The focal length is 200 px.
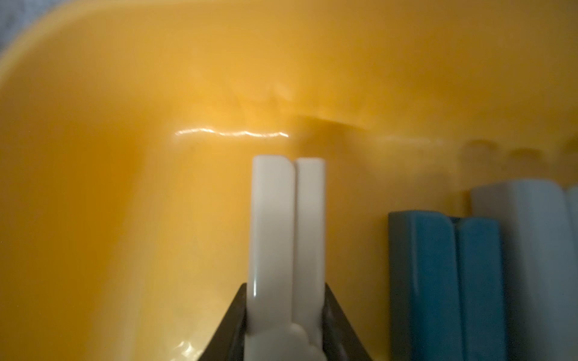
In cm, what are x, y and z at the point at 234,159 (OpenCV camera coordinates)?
(-3.1, -1.1, 12.3)

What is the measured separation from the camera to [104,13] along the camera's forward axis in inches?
2.71

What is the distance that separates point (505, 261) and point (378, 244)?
1.82 inches

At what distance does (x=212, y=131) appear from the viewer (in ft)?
0.410

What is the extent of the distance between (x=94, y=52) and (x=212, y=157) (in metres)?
0.064

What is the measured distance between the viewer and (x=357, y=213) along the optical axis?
0.110 metres

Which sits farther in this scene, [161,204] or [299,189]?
[161,204]

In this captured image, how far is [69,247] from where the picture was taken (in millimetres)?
95

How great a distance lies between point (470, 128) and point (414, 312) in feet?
0.279

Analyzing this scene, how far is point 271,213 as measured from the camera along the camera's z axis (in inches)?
2.96

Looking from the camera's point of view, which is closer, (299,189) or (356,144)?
(299,189)

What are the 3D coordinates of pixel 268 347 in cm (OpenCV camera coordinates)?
(-0.5, 5.4, 6.9)

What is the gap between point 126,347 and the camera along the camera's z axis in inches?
4.50

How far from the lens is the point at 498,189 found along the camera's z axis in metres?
0.086

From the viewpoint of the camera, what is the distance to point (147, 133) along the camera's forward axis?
11.5cm

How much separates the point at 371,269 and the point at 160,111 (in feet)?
0.451

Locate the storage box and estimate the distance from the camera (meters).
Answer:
(124, 156), 0.111 meters

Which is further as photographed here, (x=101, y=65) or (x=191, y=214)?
(x=191, y=214)
